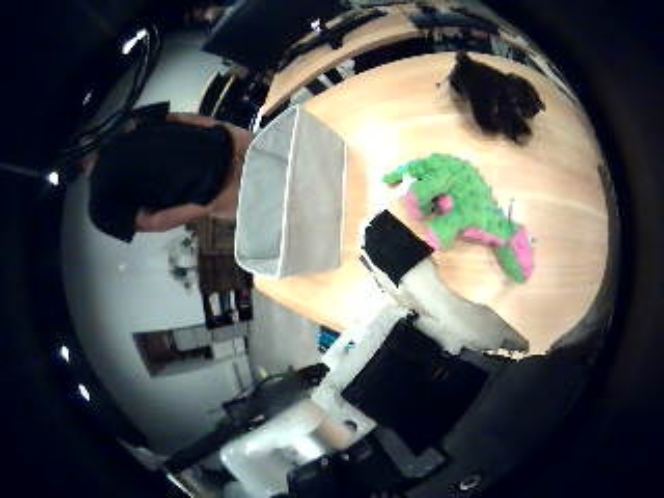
Operator: Give me the range from the camera to the surface at (303, 320). Use a full sentence.
Robot: From the lens, the surface at (303, 320) is about 5.3 ft away.
Operator: what is distance between the surface at (196, 303) and the surface at (272, 353)
Use a full sentence.
Robot: The surface at (272, 353) lies at a distance from the surface at (196, 303) of about 4.9 ft.
Operator: How far do you reckon the surface at (303, 320) is from the surface at (247, 320)? Use a full sentence.
Robot: The Euclidean distance from the surface at (303, 320) to the surface at (247, 320) measures 5.2 ft.
Operator: In terms of depth, which comes first from the camera: the surface at (247, 320) or the surface at (272, 353)? Use a full sentence.
Robot: Between the surface at (272, 353) and the surface at (247, 320), the nearer to the camera turns out to be the surface at (272, 353).
Operator: How much distance separates the camera from the surface at (196, 303)? Use a full sentence.
Robot: The distance between the lens and the surface at (196, 303) is 6.4 ft.
Operator: I'd like the distance from the camera to the surface at (202, 301). Tell me briefly.
Robot: The surface at (202, 301) sits 6.4 ft from the camera.
